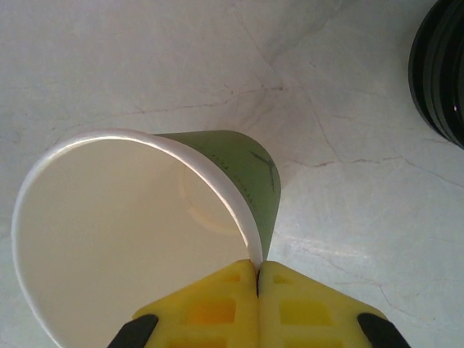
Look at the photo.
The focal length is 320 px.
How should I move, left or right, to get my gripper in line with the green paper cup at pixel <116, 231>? Left.
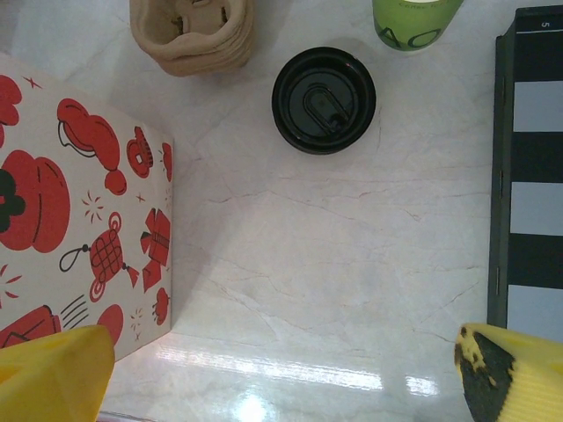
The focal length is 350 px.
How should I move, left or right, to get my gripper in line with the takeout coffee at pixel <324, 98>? Right.
